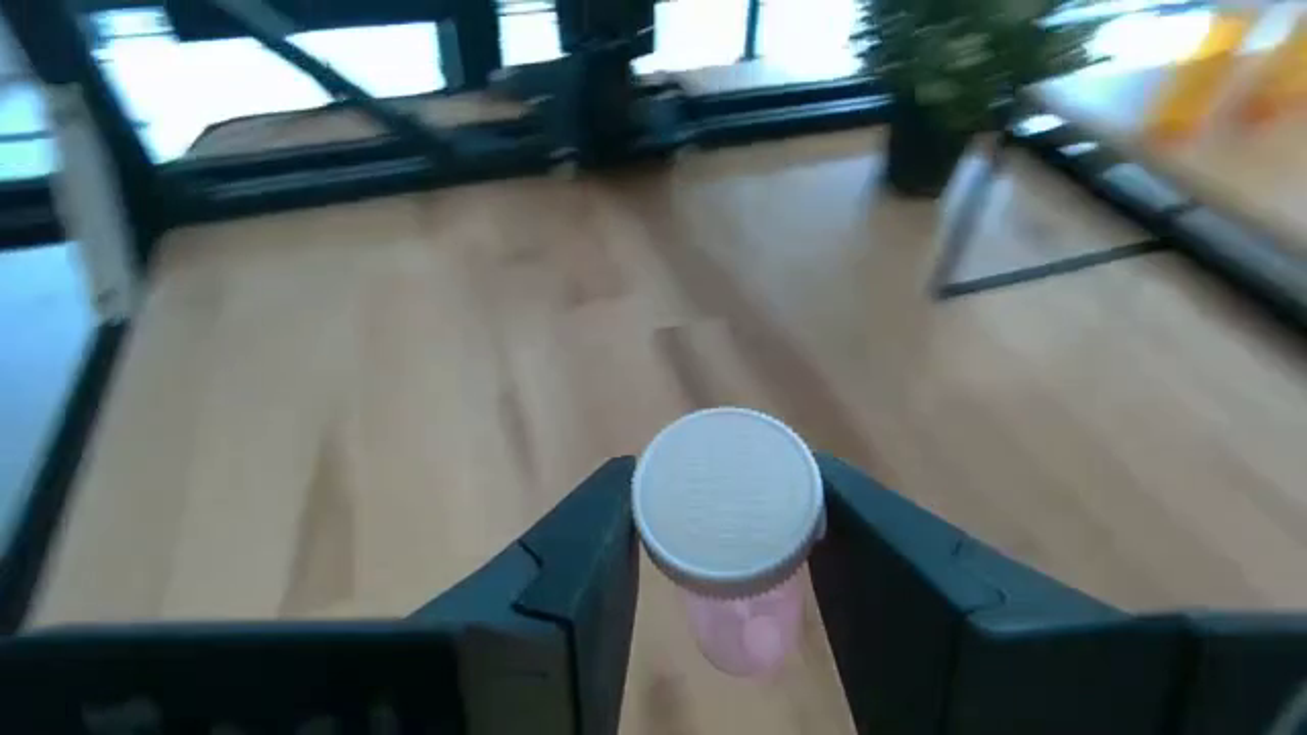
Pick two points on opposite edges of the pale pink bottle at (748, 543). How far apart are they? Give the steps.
Actual size ~ 2.2 cm
Edge pixels: (644, 543), (811, 543)
Apparent size = 811 - 644 = 167 px
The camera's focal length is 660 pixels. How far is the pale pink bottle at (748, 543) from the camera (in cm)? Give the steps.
Distance from the camera = focal length * actual size / apparent size = 660 * 2.2 / 167 = 8.7 cm
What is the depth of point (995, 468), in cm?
35.9
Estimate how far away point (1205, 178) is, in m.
0.288
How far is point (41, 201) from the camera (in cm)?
48.7
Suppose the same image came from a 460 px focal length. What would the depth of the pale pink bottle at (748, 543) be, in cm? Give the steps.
Distance from the camera = focal length * actual size / apparent size = 460 * 2.2 / 167 = 6.1 cm
